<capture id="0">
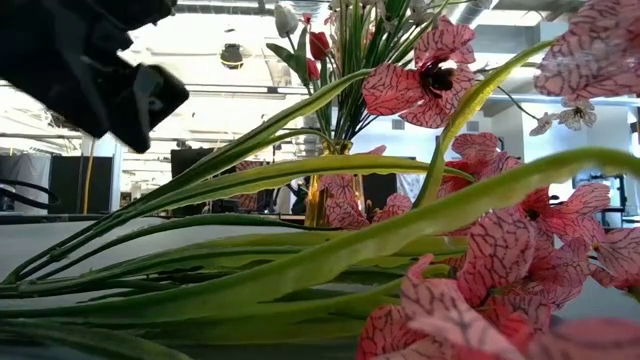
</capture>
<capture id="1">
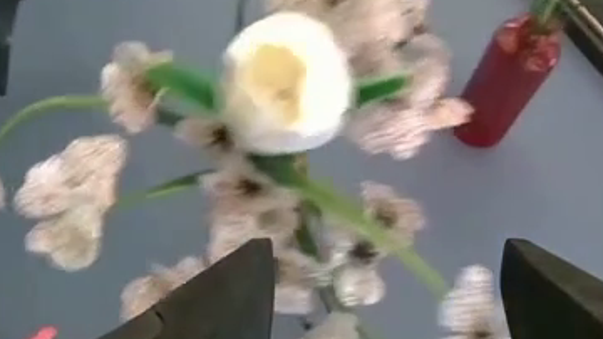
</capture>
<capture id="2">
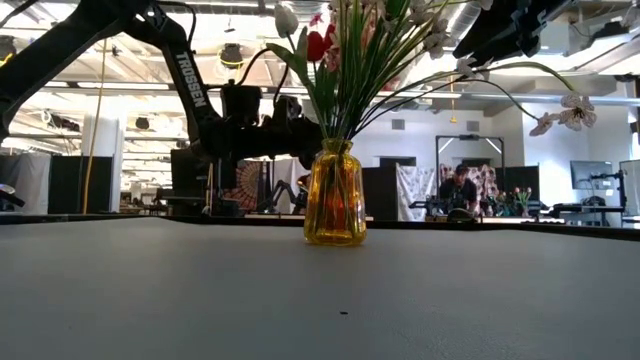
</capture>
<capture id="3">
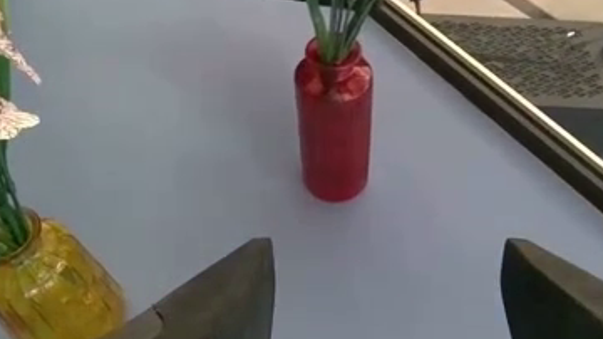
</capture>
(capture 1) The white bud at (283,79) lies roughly 4.9 centimeters from the fingertips.
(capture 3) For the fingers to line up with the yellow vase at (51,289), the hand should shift 17.0 centimeters to the left.
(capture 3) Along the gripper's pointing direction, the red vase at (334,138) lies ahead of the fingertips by 25.6 centimeters.
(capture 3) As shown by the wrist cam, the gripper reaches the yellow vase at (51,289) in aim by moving down.
